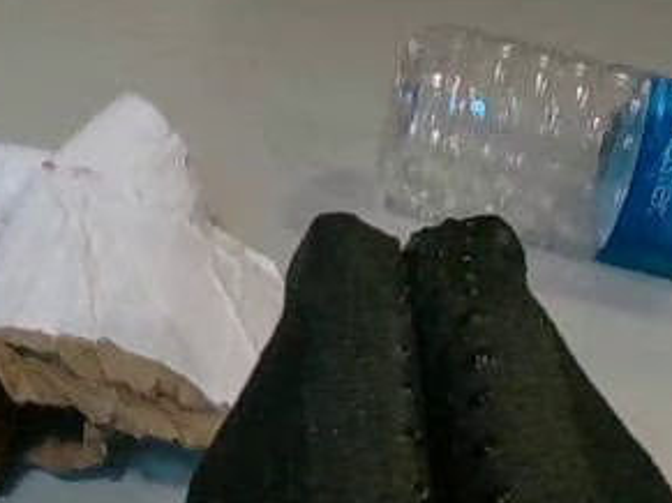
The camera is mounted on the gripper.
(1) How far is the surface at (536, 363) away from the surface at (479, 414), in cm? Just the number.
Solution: 0.7
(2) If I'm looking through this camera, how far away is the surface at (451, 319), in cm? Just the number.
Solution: 7.8
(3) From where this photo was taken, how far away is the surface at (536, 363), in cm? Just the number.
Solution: 7.0
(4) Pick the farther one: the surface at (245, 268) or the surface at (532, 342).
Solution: surface at (245, 268)
